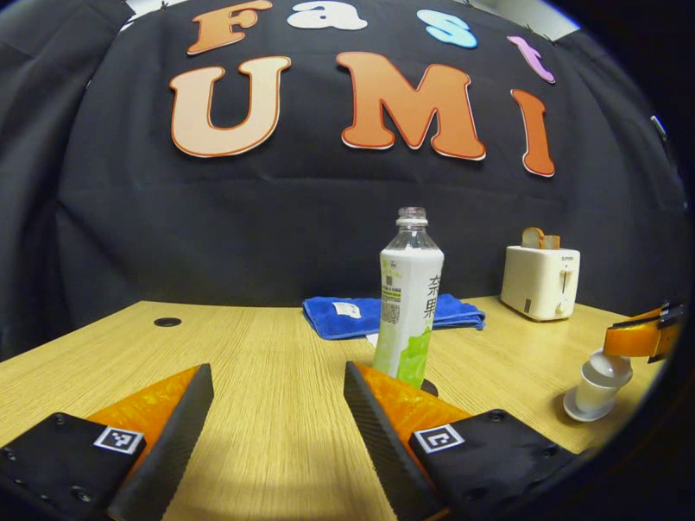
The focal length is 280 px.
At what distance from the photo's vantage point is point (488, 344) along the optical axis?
40.3 cm

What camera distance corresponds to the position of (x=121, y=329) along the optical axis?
35.0 cm

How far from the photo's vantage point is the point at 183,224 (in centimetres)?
54.4

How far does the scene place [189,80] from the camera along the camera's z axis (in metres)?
0.48

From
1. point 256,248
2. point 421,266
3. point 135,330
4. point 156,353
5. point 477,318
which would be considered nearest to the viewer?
point 421,266

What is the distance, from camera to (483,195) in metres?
0.63

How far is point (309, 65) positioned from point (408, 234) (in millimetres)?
591

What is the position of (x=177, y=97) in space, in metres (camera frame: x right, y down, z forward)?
(-0.396, -0.480, 0.483)

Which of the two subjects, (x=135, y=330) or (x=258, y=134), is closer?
(x=135, y=330)

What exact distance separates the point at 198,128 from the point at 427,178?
55.6cm

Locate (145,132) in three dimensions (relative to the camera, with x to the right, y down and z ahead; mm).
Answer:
(-488, -380, 489)

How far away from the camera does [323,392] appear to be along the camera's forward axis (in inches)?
11.03

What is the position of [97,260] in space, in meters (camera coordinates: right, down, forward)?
(-0.652, 0.004, 0.512)

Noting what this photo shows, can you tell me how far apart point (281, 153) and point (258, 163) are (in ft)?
0.18

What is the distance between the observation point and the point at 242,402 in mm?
240

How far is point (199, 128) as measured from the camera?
0.51 metres

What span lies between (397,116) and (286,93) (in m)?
0.27

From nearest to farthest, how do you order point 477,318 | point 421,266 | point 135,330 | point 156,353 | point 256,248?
1. point 421,266
2. point 156,353
3. point 135,330
4. point 477,318
5. point 256,248

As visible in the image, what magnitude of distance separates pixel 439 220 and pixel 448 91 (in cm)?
39.1

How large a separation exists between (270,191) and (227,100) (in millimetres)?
295

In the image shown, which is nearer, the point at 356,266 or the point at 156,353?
the point at 156,353

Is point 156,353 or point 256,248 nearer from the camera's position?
point 156,353

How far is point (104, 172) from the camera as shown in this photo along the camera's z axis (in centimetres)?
47.9
